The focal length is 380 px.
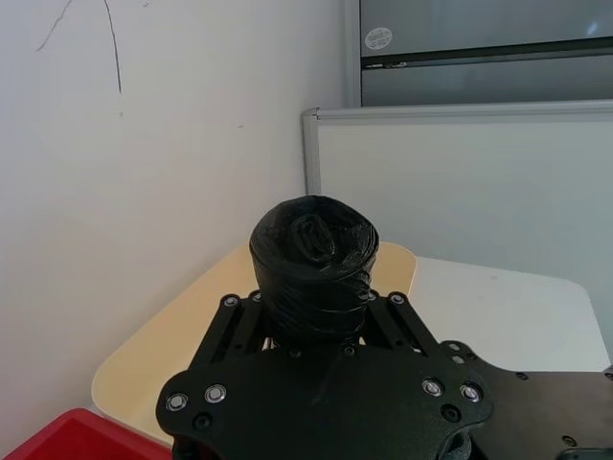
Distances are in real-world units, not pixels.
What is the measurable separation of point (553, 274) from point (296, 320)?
0.737 metres

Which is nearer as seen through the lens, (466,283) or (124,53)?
(124,53)

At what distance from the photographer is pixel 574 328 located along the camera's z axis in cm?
52.7

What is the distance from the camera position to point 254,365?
0.434 ft

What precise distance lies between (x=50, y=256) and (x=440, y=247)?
65.4 centimetres

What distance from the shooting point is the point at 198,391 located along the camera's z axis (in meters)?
0.122

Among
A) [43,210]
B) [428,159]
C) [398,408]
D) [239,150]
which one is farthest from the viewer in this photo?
[428,159]

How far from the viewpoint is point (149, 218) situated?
45.7cm

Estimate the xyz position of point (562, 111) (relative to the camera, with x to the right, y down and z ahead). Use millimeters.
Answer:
(404, -188, 586)

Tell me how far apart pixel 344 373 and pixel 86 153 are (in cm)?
35.4

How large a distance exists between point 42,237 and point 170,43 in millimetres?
254

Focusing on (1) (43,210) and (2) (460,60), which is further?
(2) (460,60)

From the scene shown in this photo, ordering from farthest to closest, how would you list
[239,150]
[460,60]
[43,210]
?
[460,60] > [239,150] > [43,210]

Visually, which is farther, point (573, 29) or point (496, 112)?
point (573, 29)

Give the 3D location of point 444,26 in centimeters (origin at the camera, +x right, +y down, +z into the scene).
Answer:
(31.3, -46.1, 83.8)

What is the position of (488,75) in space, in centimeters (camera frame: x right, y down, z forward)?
(41.7, -35.6, 85.0)

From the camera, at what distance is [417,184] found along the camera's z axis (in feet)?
2.348

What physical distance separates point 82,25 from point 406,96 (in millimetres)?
737

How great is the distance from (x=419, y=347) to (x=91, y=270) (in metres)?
0.370

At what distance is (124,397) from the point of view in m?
0.382

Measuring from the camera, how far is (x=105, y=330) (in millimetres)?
426

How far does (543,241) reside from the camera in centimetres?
68.5

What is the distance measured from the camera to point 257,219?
67.3cm
